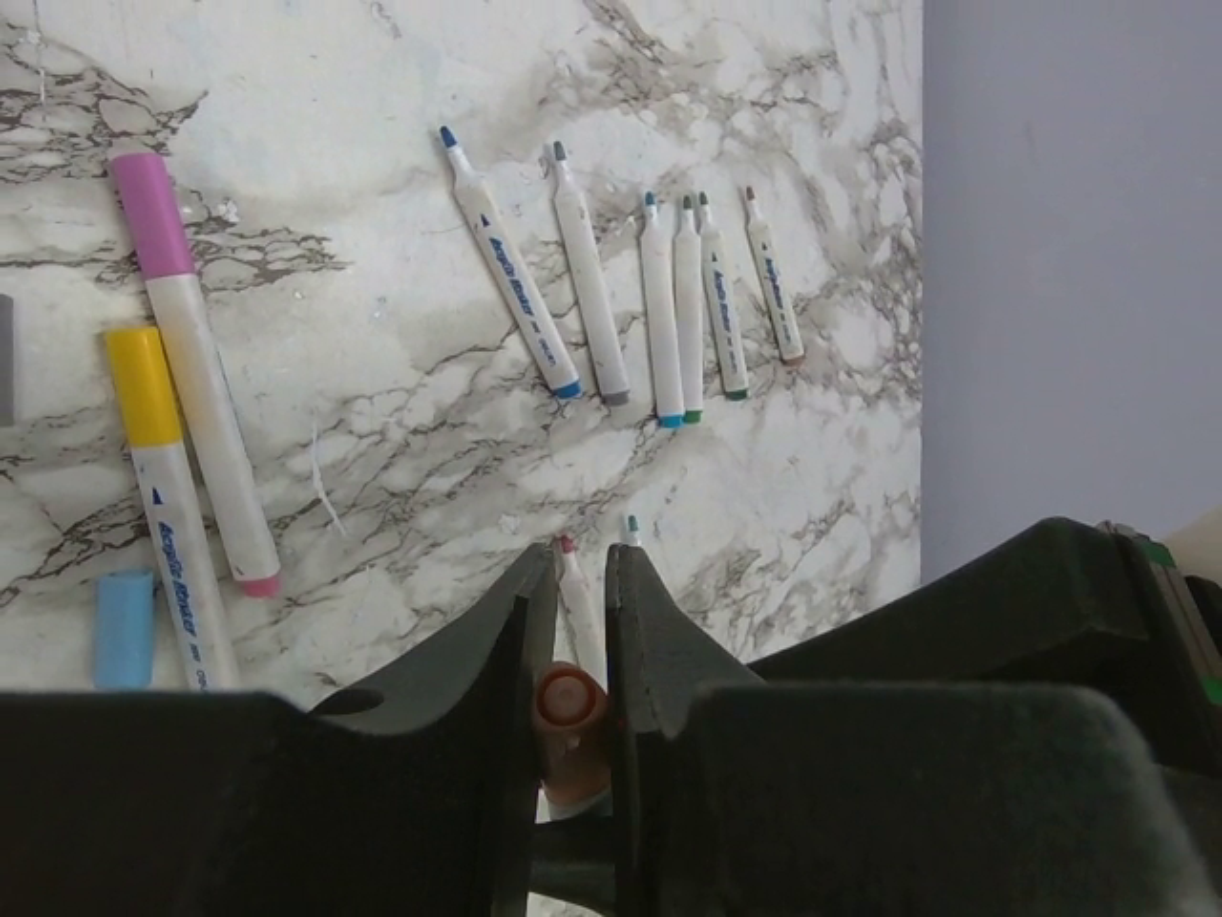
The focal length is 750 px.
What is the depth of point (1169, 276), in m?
0.568
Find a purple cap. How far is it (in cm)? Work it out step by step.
Location: (146, 191)
Edges: (134, 153), (170, 275)
Size in pixels = √((170 - 134)² + (275 - 153)²) = 127 px
Physical size ≈ 3.0 cm
Depth = focal length × physical size / size in pixels = 750 × 3.0 / 127 = 17.7 cm
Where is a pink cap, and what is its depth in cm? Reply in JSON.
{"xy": [252, 587], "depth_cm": 21.7}
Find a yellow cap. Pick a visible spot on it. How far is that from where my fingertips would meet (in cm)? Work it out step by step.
Where the fingertips would meet: at (581, 561), depth ≈ 14.9 cm
Yellow cap: at (138, 358), depth ≈ 18.9 cm
Forward = object depth - fingertip depth = 18.9 - 14.9 = 4.0 cm
Right of the fingertips ≈ -11.5 cm
Down from the fingertips ≈ -4.7 cm
Total distance = √(forward² + right² + down²) = √(4.0² + (-11.5)² + (-4.7)²) = 13.1 cm
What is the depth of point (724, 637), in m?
0.436
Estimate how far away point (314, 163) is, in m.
0.229
